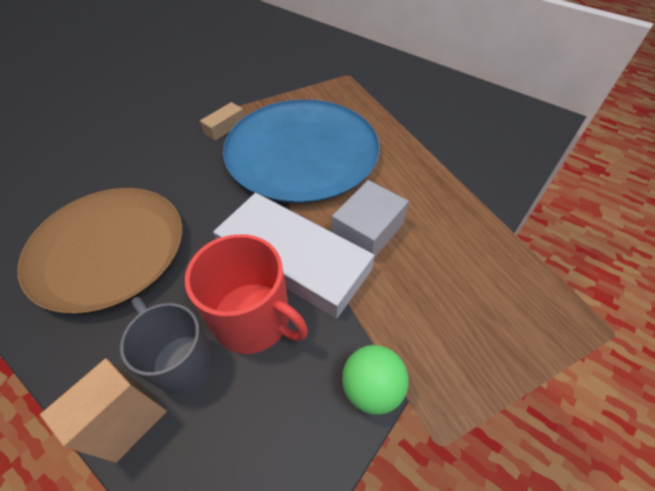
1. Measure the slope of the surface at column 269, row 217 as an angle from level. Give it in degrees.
0 degrees
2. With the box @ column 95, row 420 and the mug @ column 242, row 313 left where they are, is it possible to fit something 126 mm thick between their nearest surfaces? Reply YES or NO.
NO
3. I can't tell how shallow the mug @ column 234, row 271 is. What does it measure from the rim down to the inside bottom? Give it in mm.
98 mm
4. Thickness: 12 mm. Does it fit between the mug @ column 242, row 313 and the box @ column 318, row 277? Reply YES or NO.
NO
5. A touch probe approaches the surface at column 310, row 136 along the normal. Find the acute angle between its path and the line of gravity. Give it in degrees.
0 degrees
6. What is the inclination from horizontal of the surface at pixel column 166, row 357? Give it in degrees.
0 degrees
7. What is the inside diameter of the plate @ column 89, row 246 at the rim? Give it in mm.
201 mm
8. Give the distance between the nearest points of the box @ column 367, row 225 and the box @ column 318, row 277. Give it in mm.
9 mm
